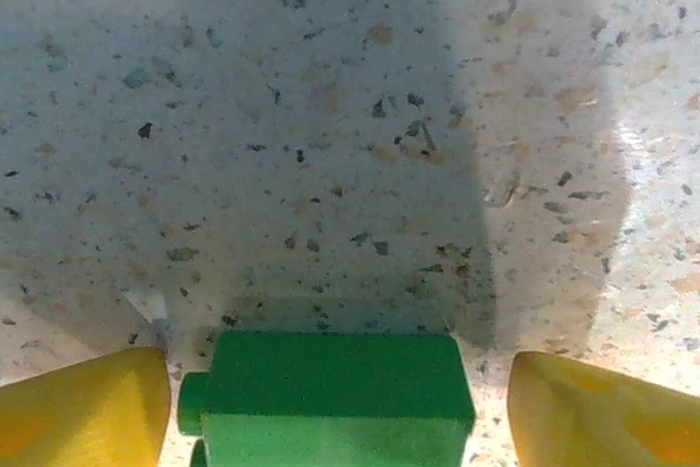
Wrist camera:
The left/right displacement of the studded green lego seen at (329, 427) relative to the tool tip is 0.1cm to the left.
